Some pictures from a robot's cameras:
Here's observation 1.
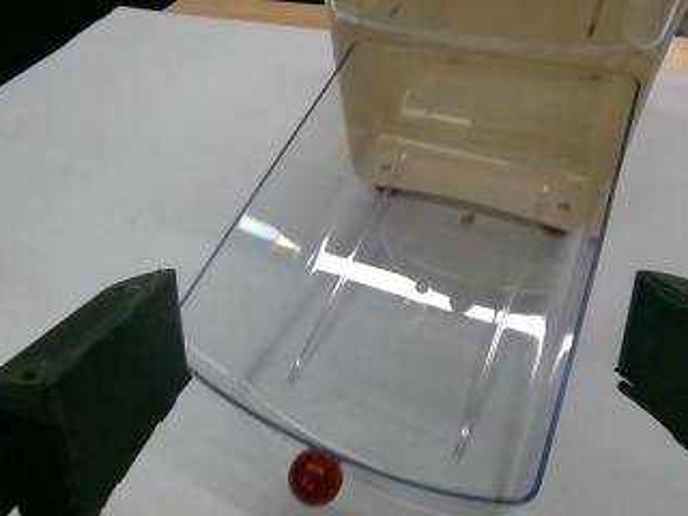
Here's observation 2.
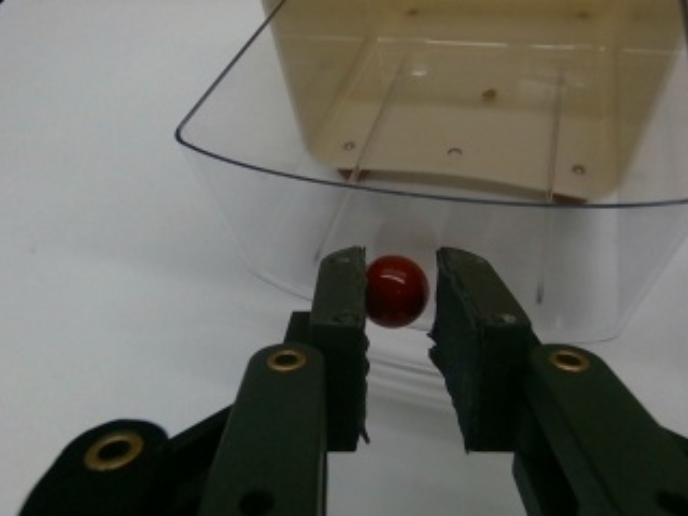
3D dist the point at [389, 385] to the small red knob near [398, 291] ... 7.1 cm.
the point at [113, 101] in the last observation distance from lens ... 29.7 cm.
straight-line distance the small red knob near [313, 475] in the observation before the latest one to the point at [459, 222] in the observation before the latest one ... 15.2 cm.
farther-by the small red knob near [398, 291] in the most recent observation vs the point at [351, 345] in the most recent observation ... 2.2 cm.
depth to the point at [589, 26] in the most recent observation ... 24.0 cm.
